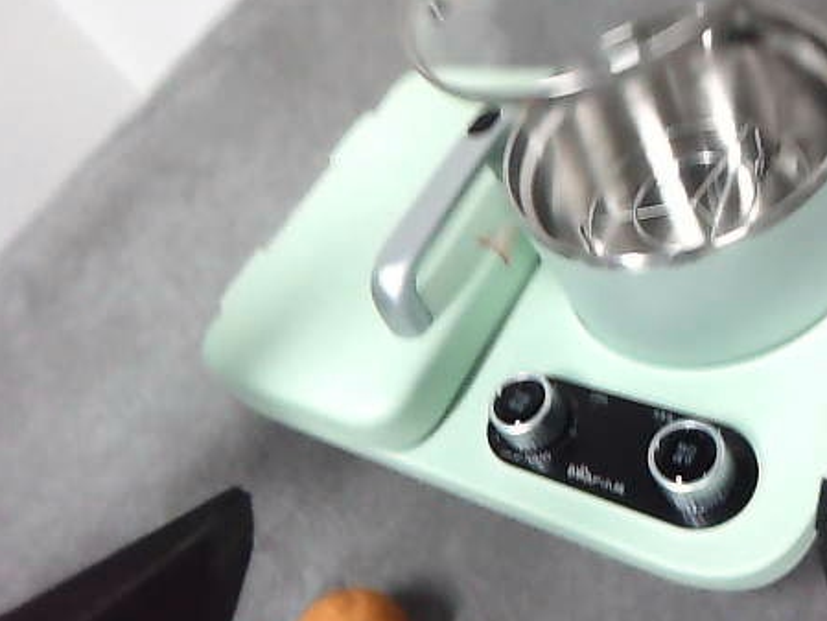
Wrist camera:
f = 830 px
Lateral shift needed to align the end effector with the knob at (529, 415)?

0.003 m left.

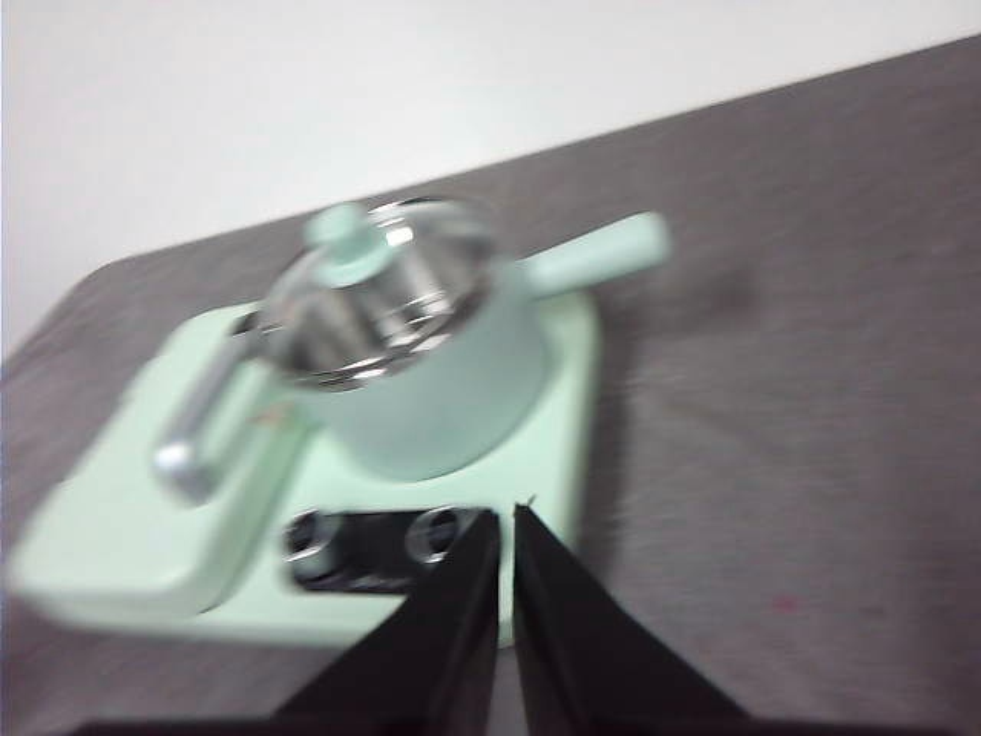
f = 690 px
Lateral shift needed to align the end effector with the lid?

0.062 m left.

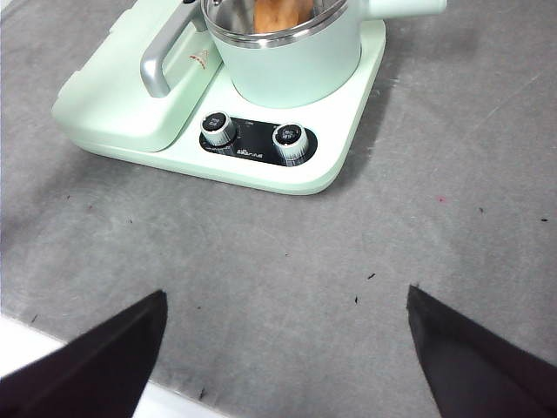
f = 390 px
Lateral shift needed to align the end effector with the orange-brown potato?

0.012 m left.

